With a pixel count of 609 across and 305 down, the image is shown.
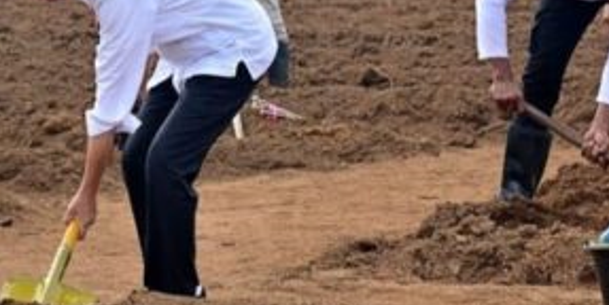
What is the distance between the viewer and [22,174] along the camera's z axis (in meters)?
20.8

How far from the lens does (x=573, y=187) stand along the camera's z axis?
18.4m

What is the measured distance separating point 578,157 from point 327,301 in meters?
7.55

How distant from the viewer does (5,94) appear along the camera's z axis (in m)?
25.5

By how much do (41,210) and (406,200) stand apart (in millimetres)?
1781

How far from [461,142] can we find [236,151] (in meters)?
1.53

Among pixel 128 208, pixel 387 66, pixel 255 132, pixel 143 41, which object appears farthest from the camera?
pixel 387 66

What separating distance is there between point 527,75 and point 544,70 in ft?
0.57

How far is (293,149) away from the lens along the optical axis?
2209 centimetres

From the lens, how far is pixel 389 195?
20.0 meters

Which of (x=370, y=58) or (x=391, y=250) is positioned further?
(x=370, y=58)

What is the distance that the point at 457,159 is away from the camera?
21938 millimetres

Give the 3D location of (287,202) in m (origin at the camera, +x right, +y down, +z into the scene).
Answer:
(-0.08, 0.24, 19.79)

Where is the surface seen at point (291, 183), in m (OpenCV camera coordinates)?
(-0.06, 0.15, 20.76)

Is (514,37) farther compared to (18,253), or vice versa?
(514,37)

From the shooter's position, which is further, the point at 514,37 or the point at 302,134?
the point at 514,37

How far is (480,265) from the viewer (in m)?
15.9

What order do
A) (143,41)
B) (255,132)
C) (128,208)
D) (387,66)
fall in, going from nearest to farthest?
(143,41), (128,208), (255,132), (387,66)

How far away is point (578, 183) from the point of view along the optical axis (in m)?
18.5

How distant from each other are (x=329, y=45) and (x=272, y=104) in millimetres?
5912

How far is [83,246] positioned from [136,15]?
177 inches

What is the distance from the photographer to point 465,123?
23797mm

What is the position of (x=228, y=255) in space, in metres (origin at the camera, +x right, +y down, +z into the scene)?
(-0.32, 0.43, 17.27)
